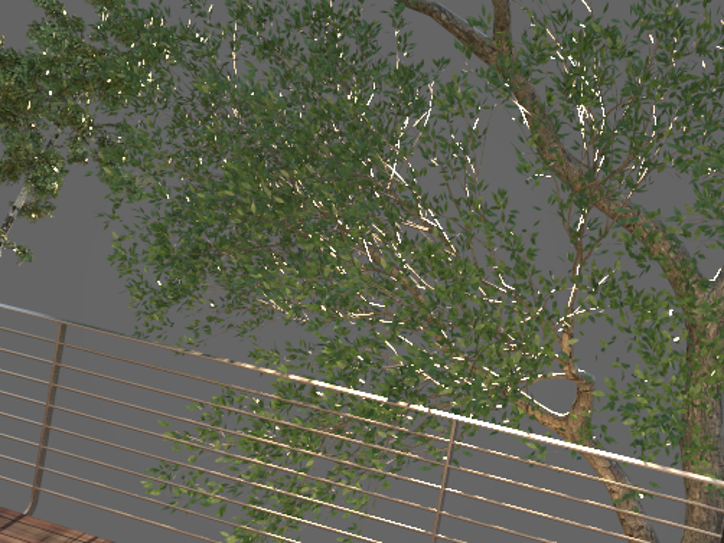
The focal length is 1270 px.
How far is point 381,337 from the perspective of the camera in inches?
294

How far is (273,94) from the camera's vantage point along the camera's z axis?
25.0 feet

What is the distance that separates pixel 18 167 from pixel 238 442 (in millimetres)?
17005

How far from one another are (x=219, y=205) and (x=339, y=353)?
283 centimetres

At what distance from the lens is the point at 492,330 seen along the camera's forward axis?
22.9 feet

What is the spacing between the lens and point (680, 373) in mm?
7319

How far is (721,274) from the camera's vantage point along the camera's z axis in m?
12.0

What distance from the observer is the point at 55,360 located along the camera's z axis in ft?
16.6

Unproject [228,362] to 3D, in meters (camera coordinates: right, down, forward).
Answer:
(-0.49, 0.33, 4.73)

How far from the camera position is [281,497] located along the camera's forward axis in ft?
27.8

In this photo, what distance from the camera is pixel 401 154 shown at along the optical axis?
8.30m

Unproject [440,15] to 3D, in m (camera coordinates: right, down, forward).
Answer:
(0.75, -2.40, 11.95)

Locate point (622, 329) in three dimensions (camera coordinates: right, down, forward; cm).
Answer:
(152, 34, 733)

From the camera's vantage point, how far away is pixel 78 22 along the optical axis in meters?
23.9
